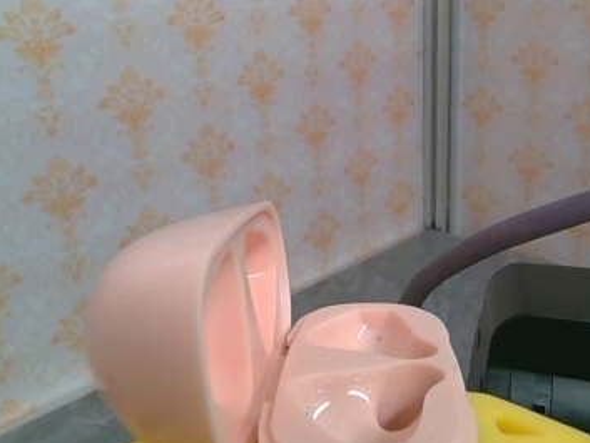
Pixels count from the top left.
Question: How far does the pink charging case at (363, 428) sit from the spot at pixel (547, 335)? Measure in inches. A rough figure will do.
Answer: approx 5 inches

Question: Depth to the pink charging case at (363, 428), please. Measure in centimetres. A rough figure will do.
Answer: About 7 centimetres.

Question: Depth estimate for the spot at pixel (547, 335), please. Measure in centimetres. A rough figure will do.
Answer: Close to 17 centimetres.

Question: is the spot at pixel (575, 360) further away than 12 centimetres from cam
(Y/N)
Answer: Y

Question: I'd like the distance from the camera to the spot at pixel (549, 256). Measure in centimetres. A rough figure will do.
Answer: Its depth is about 80 centimetres.

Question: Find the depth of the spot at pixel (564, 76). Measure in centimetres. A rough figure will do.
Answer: About 72 centimetres from the camera.

